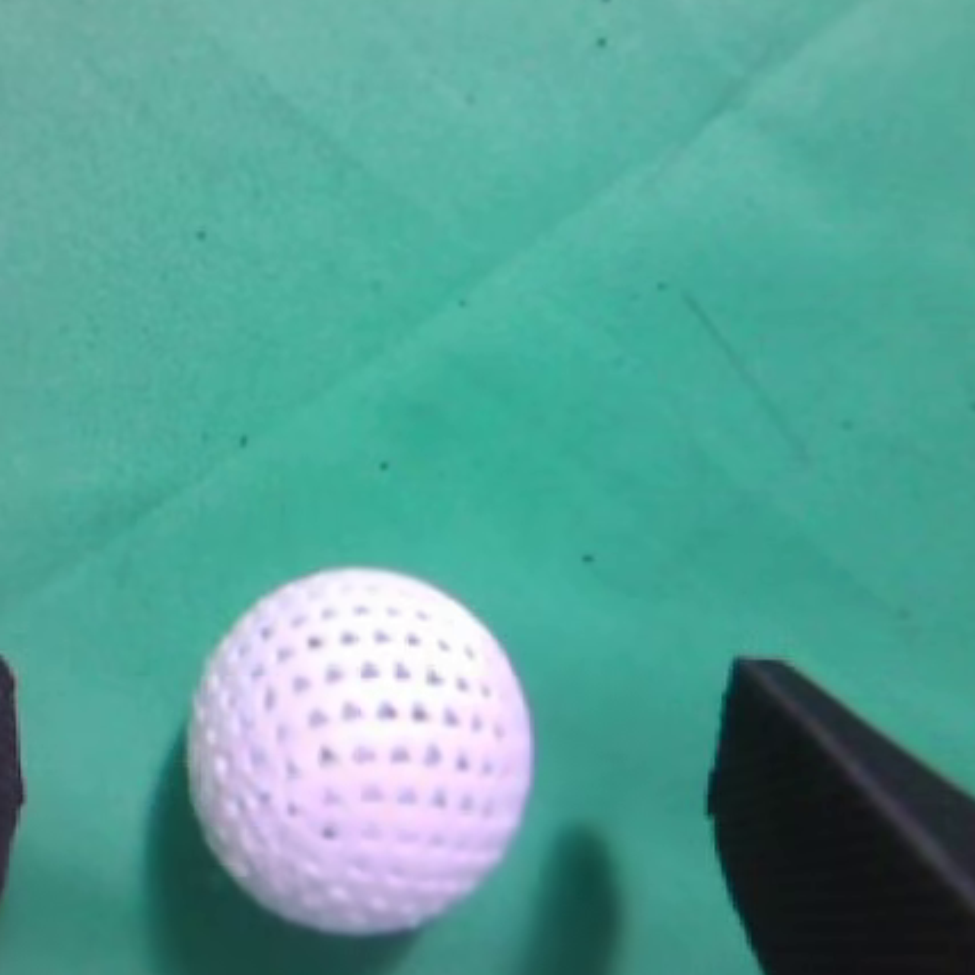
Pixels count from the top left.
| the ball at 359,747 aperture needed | 38 mm |
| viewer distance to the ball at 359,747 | 114 mm |
